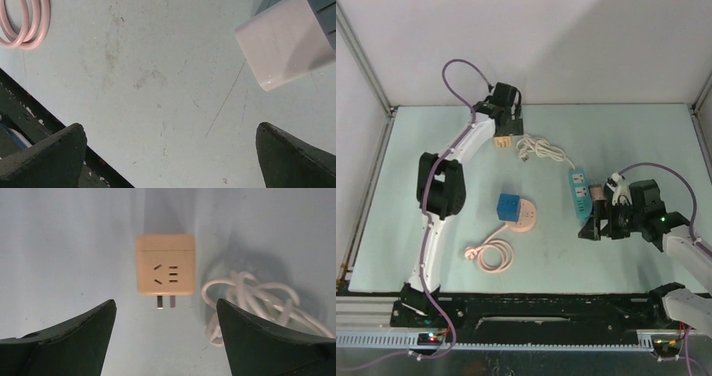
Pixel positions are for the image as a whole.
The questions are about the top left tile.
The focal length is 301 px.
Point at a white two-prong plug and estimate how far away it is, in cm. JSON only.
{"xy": [289, 39], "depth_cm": 15.5}
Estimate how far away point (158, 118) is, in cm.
25.5
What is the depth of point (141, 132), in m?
0.270
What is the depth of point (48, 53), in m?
0.327
